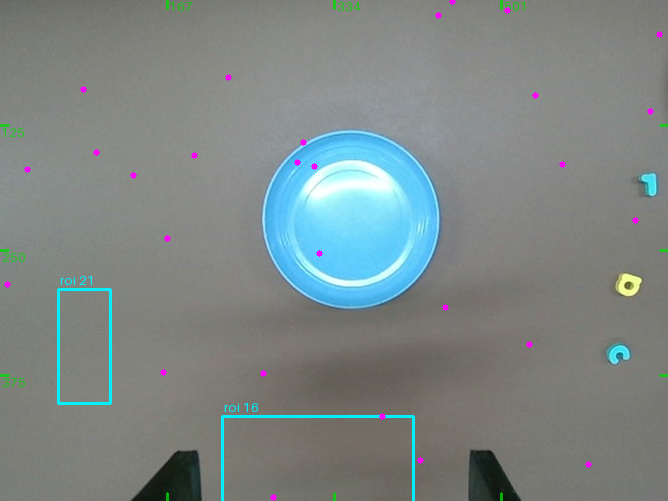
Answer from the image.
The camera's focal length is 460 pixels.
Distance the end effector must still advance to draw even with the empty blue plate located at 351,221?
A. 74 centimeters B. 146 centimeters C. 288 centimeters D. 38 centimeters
D.

